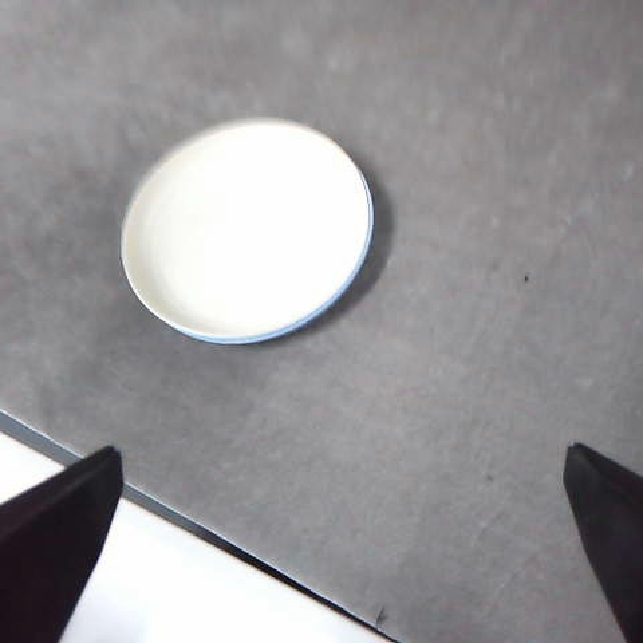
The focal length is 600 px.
How far in front of the end effector tip, along its axis, is the white plate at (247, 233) (cm)?
39.7 cm
How should I move, left or right, to get my gripper in line with the white plate?
left
